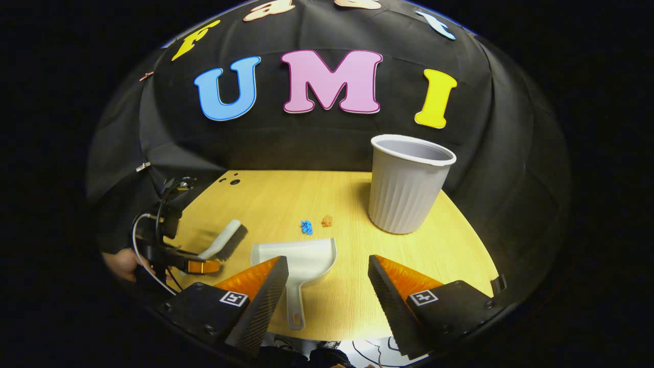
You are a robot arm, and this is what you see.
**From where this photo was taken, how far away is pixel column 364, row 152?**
63.6 cm

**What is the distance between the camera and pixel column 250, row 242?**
39.6 cm

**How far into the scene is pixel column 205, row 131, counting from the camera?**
54.7 cm

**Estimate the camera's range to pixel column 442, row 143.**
54.6 cm

